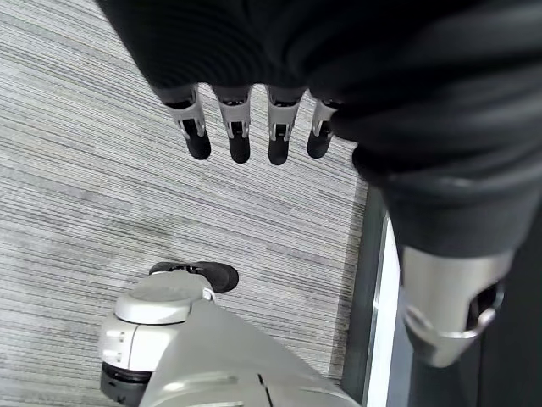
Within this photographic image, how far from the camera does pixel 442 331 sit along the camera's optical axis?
0.088 metres

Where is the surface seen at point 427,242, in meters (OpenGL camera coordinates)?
(0.036, -0.006, -0.064)

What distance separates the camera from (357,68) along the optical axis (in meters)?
0.053

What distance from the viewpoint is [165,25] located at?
0.205ft

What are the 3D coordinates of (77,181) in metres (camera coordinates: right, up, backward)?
(-0.400, 0.074, -0.532)

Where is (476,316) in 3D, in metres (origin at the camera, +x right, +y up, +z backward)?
(0.063, -0.031, -0.084)

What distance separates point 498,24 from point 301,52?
36 mm

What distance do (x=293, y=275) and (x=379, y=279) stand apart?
205mm

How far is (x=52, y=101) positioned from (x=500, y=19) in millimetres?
729

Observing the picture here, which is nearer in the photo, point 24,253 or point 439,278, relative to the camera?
point 439,278

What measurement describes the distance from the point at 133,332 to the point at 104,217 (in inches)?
16.39

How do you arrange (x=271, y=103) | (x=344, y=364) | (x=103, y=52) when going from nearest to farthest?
(x=271, y=103)
(x=103, y=52)
(x=344, y=364)

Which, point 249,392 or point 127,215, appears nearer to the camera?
point 249,392

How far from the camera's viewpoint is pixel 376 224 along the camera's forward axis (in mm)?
665

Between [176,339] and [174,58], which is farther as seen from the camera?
[176,339]

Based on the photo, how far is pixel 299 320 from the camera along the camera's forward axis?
26.08 inches

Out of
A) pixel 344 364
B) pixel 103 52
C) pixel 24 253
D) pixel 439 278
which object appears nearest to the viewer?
pixel 439 278

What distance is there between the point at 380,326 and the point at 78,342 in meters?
0.601

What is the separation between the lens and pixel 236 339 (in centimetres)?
12.9

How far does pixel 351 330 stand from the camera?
0.677 m

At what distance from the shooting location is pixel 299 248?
69.1 cm

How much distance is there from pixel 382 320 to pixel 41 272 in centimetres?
68.2

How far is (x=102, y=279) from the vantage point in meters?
0.524
